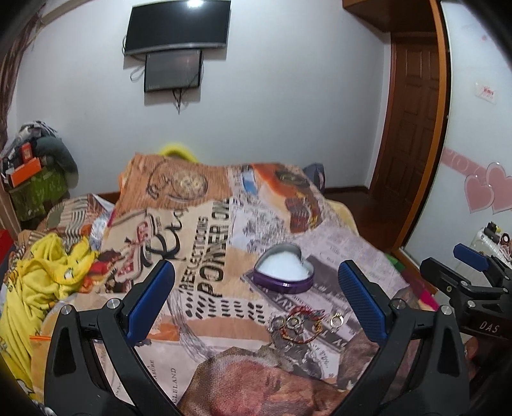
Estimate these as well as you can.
Input: How wide must the gripper open to fit around the purple heart-shaped box? No need to be exact. Reply in plain English.
Output: The purple heart-shaped box is roughly 100 mm across.
Input: How far off is the wooden door at (409, 121) from the printed bedspread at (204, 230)? No need to be exact. Reply in plain English.
Output: As the crow flies, the printed bedspread to the wooden door is 2068 mm.
Input: Depth of the wooden door from the viewer? No need to be exact. Reply in plain English.
Output: The distance between the lens and the wooden door is 1363 mm.
